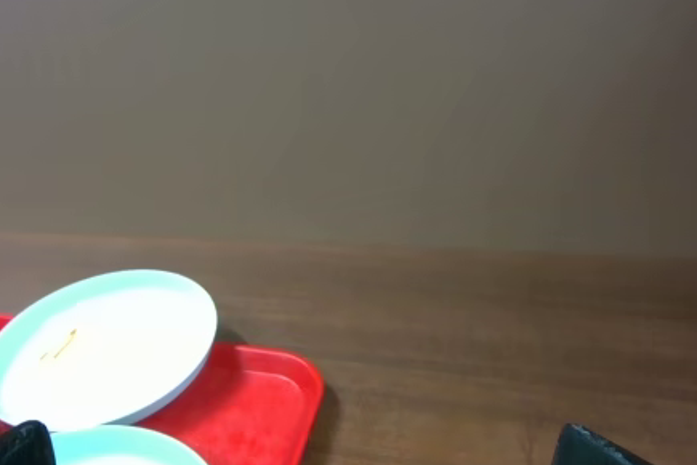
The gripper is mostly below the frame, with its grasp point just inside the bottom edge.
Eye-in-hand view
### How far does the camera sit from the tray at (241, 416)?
14.3 inches

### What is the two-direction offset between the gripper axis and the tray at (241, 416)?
left 1.8 inches, down 7.2 inches

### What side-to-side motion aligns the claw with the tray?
left 1.8 inches

